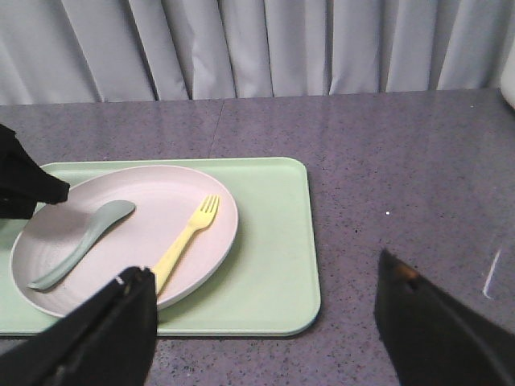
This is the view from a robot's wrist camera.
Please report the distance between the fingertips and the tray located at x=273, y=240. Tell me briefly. The Euclidean distance from the gripper fingertips to the tray located at x=273, y=240 is 30.7 cm.
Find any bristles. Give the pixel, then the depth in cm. I'd need a view that shows the bristles, and this one doesn't.
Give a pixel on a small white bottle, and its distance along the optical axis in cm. I don't see the small white bottle anywhere in the frame.
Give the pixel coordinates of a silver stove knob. I can't find the silver stove knob in this picture.
